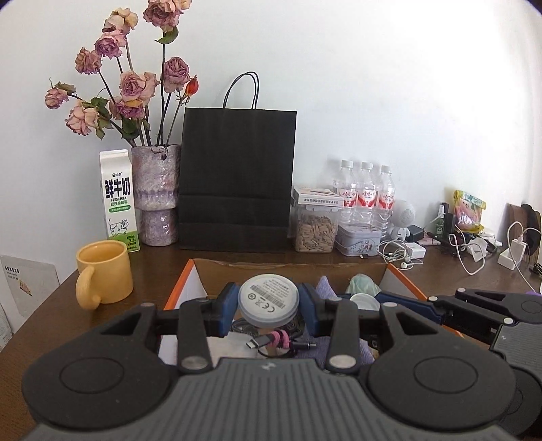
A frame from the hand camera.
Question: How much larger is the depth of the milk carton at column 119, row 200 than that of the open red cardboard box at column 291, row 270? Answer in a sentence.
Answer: How much farther the milk carton at column 119, row 200 is than the open red cardboard box at column 291, row 270 from the camera: 9.3 cm.

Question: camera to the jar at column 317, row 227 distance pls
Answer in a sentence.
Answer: The photo places the jar at column 317, row 227 at a depth of 58.3 cm.

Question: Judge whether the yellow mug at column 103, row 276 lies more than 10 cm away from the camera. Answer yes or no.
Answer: Yes

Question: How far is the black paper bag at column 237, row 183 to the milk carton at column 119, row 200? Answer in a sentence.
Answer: Taking depth into account, the black paper bag at column 237, row 183 and the milk carton at column 119, row 200 are 26.7 cm apart.

